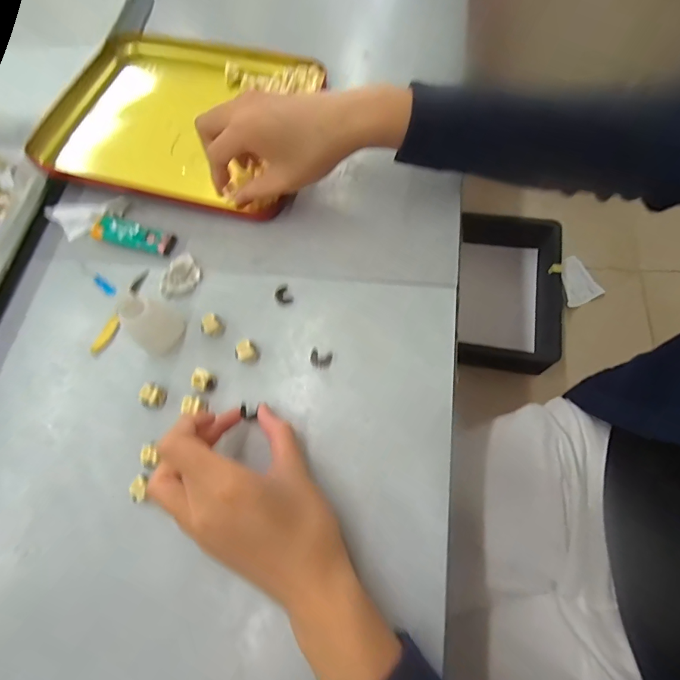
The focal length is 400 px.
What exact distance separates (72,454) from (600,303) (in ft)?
3.942

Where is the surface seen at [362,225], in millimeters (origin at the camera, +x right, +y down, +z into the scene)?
(20, -104, 366)

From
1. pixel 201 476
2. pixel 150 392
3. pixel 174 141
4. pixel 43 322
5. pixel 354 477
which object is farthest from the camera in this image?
pixel 174 141

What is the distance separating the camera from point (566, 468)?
38.0 cm

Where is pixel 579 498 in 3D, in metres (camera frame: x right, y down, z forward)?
(0.219, 0.144, 0.367)

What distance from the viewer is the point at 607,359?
1.016m

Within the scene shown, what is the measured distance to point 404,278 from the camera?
330mm

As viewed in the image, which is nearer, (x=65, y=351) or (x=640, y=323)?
(x=65, y=351)

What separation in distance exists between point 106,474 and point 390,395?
0.215 metres

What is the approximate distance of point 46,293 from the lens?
352 mm

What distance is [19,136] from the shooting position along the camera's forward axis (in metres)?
0.417

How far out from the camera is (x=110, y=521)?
0.276 meters

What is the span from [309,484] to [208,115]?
0.907ft

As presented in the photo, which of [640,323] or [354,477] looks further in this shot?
[640,323]

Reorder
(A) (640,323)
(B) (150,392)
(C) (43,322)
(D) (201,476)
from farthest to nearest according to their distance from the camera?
(A) (640,323), (C) (43,322), (B) (150,392), (D) (201,476)

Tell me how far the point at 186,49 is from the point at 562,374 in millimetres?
1013

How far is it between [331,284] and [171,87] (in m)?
0.299

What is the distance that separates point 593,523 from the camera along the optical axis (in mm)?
351

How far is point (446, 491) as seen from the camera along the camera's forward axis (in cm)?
26.4

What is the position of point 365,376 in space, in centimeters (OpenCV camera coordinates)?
(1.9, 2.8, 30.2)

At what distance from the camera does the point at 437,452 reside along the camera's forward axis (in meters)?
0.276

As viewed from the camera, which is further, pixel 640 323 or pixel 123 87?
pixel 640 323

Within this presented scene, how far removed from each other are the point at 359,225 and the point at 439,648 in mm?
315
